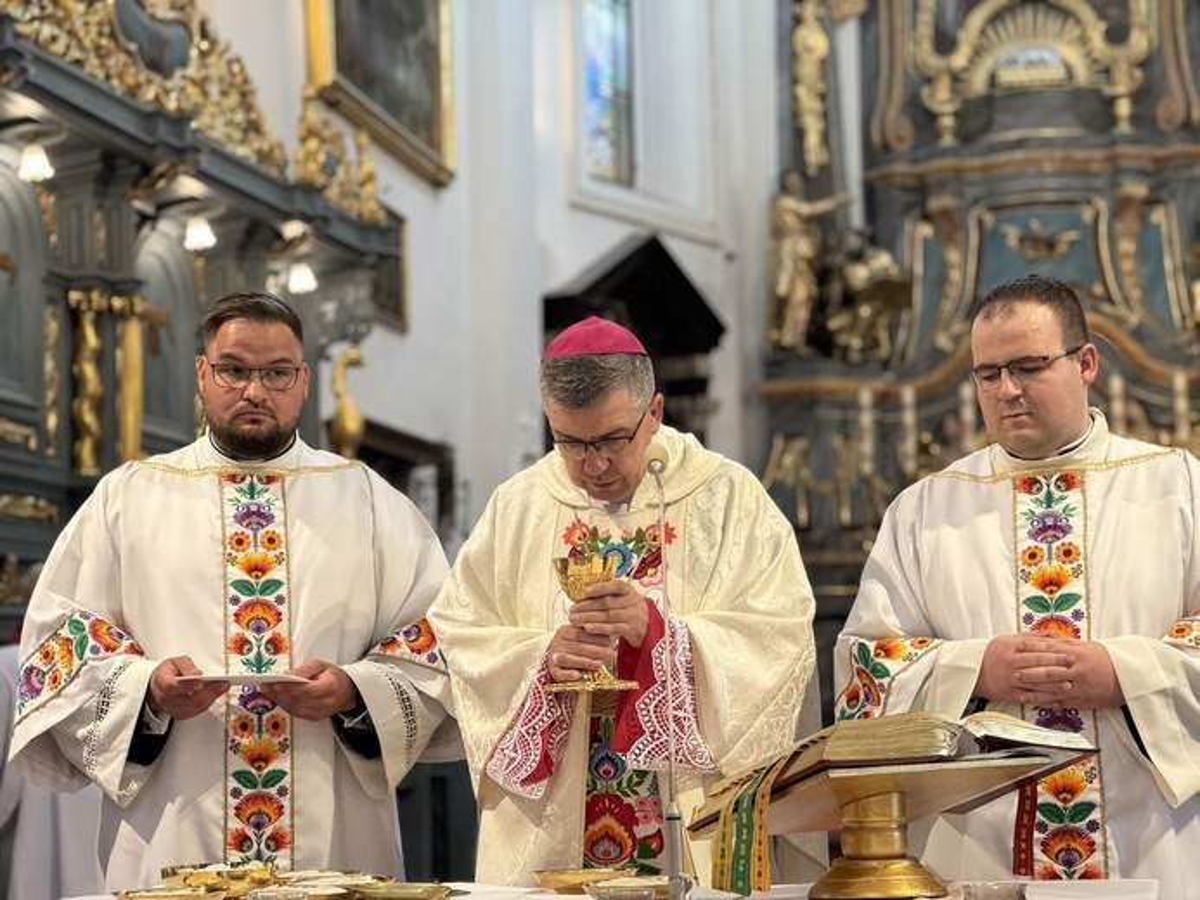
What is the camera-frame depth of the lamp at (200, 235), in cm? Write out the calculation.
Edges: (199, 214), (199, 252)
True span across the line of sight ≈ 15.2 cm
Span in the image = 252 - 214 = 38 px
Focal length ≈ 2000 px
Depth = focal length * true span / span in the image = 2000 * 15.2 / 38 = 800.0 cm
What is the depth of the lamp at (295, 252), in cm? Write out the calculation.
Edges: (291, 219), (291, 294)
True span across the line of sight ≈ 34.0 cm
Span in the image = 294 - 219 = 75 px
Depth = focal length * true span / span in the image = 2000 * 34.0 / 75 = 906.7 cm
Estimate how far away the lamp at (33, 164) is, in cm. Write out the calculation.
Edges: (35, 141), (35, 183)
True span across the line of sight ≈ 14.1 cm
Span in the image = 183 - 141 = 42 px
Depth = focal length * true span / span in the image = 2000 * 14.1 / 42 = 671.4 cm
